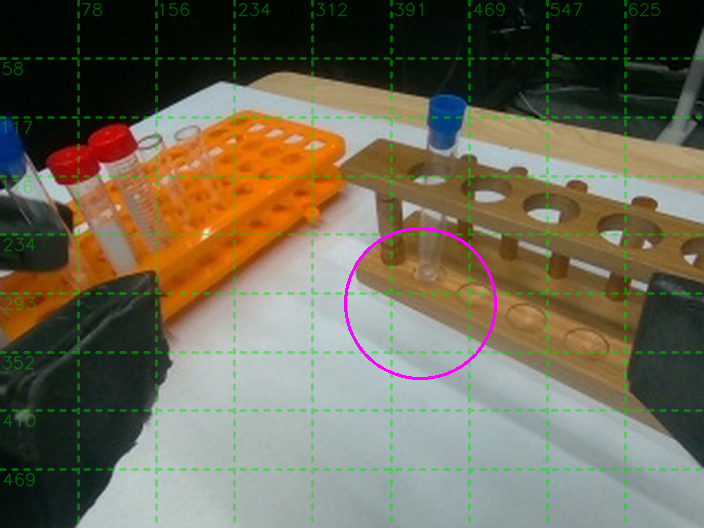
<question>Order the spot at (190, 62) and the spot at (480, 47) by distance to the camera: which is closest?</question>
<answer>the spot at (190, 62)</answer>
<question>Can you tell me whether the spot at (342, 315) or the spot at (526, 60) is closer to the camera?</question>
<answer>the spot at (342, 315)</answer>
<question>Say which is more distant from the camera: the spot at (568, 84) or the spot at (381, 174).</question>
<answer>the spot at (568, 84)</answer>
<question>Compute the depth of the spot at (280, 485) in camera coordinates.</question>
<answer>0.7 ft</answer>
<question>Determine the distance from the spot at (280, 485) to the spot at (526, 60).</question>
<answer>6.5 ft</answer>
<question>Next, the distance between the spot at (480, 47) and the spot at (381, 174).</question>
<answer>4.7 ft</answer>
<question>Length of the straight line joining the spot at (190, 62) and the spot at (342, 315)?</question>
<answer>4.0 ft</answer>
